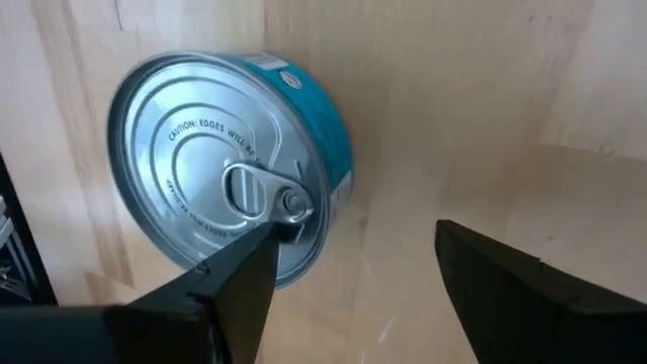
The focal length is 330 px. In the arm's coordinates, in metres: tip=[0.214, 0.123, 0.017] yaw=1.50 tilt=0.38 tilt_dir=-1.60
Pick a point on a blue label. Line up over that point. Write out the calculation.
Blue label: pixel (293, 82)
Spot straight below the gripper: (369, 211)
Offset right in the picture ≈ -0.021 m
Offset up in the picture ≈ 0.049 m
Picture right, in the arm's axes = (cos(yaw), sin(yaw)) = (cos(1.50), sin(1.50)) = (0.071, 0.997)
Picture up, in the arm's axes = (-sin(yaw), cos(yaw)) = (-0.997, 0.071)
Move = offset right * picture right + offset up * picture up = -0.021 * (0.071, 0.997) + 0.049 * (-0.997, 0.071) = (-0.050, -0.017) m
Target = tip + move = (0.214, 0.123) + (-0.050, -0.017) = (0.164, 0.106) m
Distance to move = sqrt((-0.050)^2 + (-0.017)^2) = 0.053 m
Lined up before moving (within 0.02 m)? 0.053 >= 0.02, so no
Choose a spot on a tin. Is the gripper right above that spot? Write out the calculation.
Tin: pixel (229, 151)
Spot straight below the gripper: (369, 211)
Offset right in the picture ≈ -0.037 m
Offset up in the picture ≈ 0.028 m
Picture right, in the arm's axes = (cos(yaw), sin(yaw)) = (cos(1.50), sin(1.50)) = (0.071, 0.997)
Picture up, in the arm's axes = (-sin(yaw), cos(yaw)) = (-0.997, 0.071)
Move = offset right * picture right + offset up * picture up = -0.037 * (0.071, 0.997) + 0.028 * (-0.997, 0.071) = (-0.031, -0.035) m
Target = tip + move = (0.214, 0.123) + (-0.031, -0.035) = (0.183, 0.088) m
Distance to move = sqrt((-0.031)^2 + (-0.035)^2) = 0.047 m
Lined up (within 0.02 m)? 0.047 >= 0.02, so no
